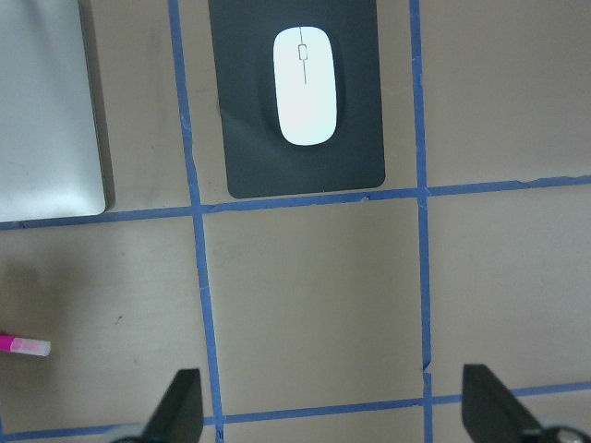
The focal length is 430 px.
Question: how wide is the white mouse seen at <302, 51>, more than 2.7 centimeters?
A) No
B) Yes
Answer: B) Yes

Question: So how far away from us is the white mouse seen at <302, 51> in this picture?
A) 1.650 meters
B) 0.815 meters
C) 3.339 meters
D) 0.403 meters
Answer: D) 0.403 meters

